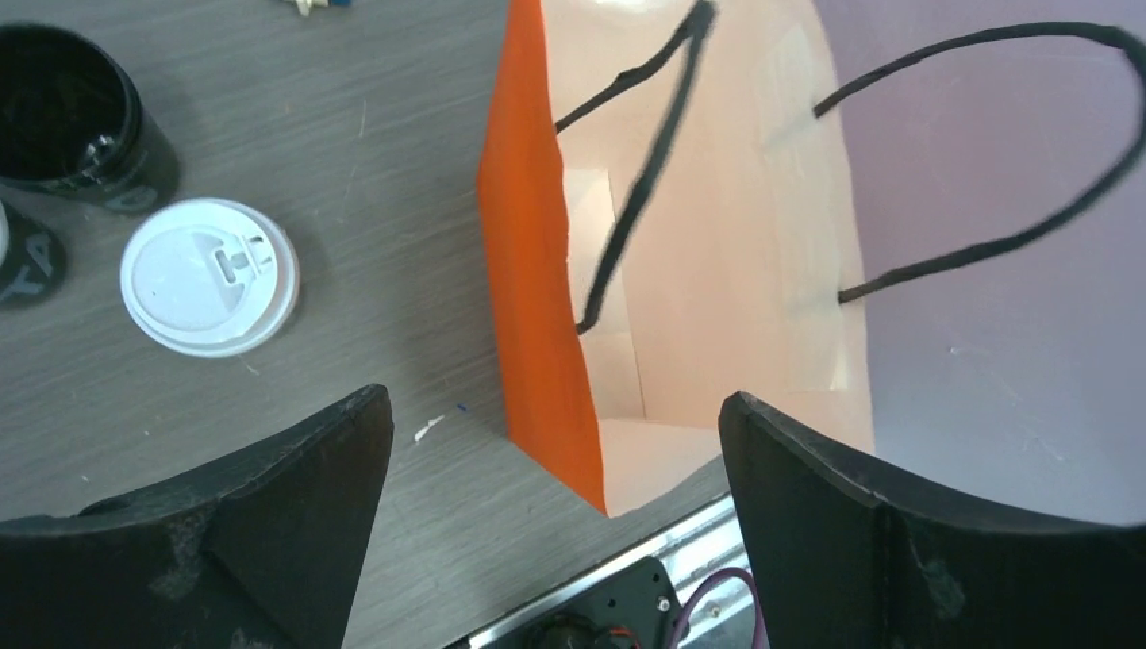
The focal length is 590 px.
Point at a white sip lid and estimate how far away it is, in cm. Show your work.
Pixel: (208, 269)
Endpoints: (210, 199), (210, 357)
Size in the image = 357 - 199 = 158 px
True size ~ 8.7 cm
Depth = focal length * true size / size in the image = 590 * 8.7 / 158 = 32.5 cm
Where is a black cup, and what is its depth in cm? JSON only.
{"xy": [85, 148], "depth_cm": 37.5}
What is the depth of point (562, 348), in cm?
22.7
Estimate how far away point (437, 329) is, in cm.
44.6
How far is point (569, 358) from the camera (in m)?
0.219
